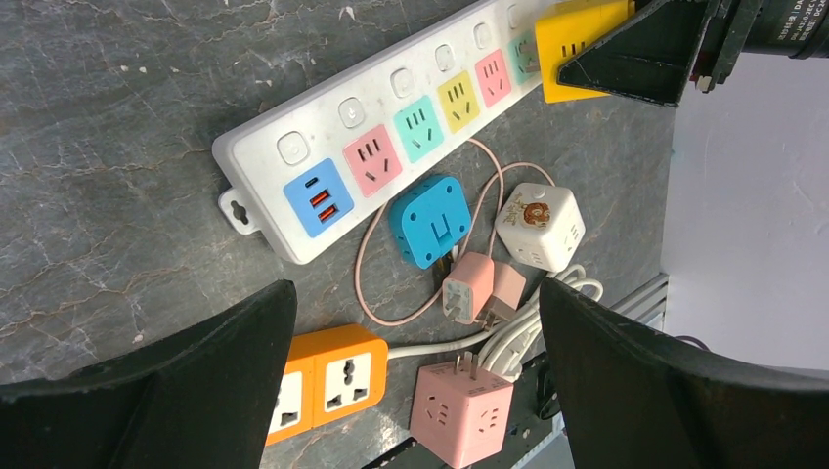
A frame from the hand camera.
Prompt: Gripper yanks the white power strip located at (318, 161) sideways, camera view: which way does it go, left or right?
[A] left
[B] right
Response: [B]

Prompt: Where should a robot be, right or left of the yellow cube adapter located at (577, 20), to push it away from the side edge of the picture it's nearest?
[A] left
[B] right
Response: [B]

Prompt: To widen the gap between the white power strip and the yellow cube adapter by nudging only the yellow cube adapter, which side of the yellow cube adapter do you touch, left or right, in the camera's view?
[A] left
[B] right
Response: [A]

